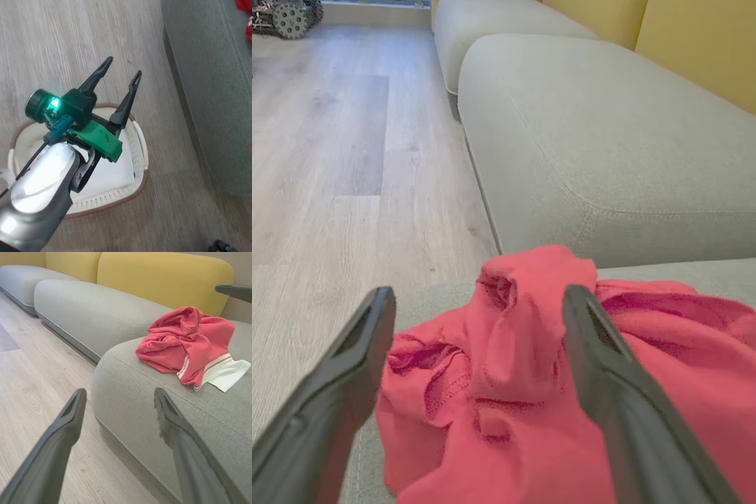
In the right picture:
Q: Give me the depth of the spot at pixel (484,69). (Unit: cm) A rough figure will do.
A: 115cm
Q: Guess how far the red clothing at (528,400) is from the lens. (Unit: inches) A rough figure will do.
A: 8in
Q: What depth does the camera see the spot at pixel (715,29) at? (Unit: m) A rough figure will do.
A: 1.10m
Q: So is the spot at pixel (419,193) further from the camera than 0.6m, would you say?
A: Yes
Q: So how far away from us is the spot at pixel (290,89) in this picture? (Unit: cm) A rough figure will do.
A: 179cm
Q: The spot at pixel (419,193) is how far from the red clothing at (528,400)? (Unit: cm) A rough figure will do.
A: 107cm
